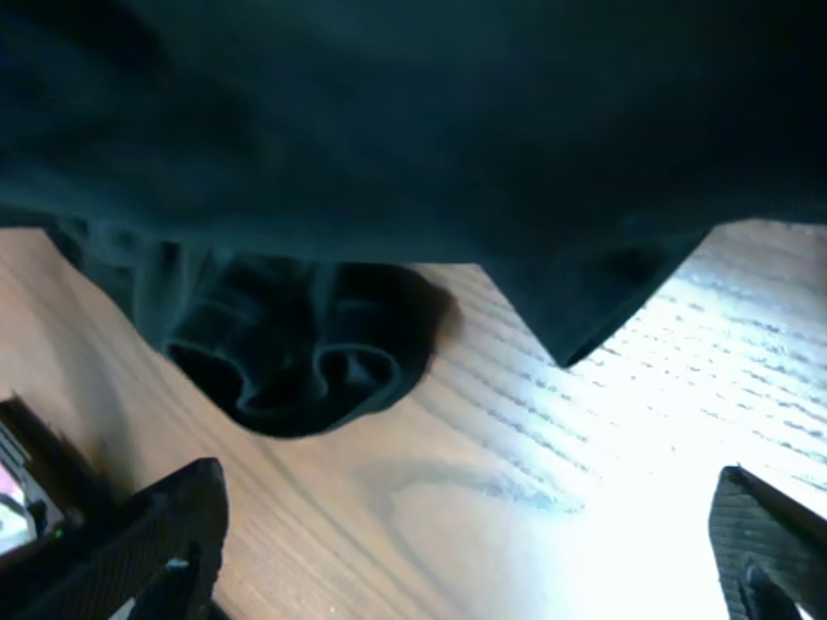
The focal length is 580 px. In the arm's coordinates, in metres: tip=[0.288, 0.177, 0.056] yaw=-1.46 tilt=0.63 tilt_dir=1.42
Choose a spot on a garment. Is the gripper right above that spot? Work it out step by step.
Garment: pixel (529, 131)
Spot straight below the gripper: (622, 375)
Error right in the picture: about -0.017 m
Error up in the picture: about 0.060 m
Picture right, in the arm's axes = (cos(yaw), sin(yaw)) = (cos(-1.46), sin(-1.46)) = (0.111, -0.994)
Picture up, in the arm's axes = (-sin(yaw), cos(yaw)) = (0.994, 0.111)
Move = error right * picture right + error up * picture up = -0.017 * (0.111, -0.994) + 0.060 * (0.994, 0.111) = (0.058, 0.024) m
Target = tip + move = (0.288, 0.177) + (0.058, 0.024) = (0.346, 0.201) m
Distance to move = sqrt(0.058^2 + 0.024^2) = 0.063 m
Lined up (within 0.02 m)? 0.063 >= 0.02, so no
